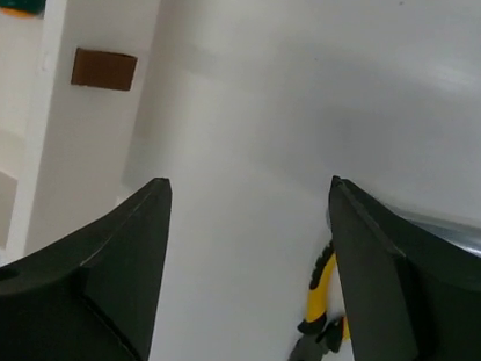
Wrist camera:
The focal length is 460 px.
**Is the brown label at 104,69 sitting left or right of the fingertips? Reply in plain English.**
With the gripper as reference, the brown label at 104,69 sits to the left.

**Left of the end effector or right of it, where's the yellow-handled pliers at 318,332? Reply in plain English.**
The yellow-handled pliers at 318,332 lies to the gripper's right.

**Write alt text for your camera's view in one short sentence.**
Two black gripper fingers reach over a white surface with a yellow and black hand tool and a shiny metal rod on the right.

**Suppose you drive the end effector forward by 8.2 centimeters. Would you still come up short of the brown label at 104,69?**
yes

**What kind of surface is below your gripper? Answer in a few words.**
A smooth, white surface

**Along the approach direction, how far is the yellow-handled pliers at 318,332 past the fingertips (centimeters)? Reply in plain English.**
To be level with the yellow-handled pliers at 318,332, the gripper must still advance 1.8 centimeters.

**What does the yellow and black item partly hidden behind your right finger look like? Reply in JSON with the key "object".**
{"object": "pliers"}

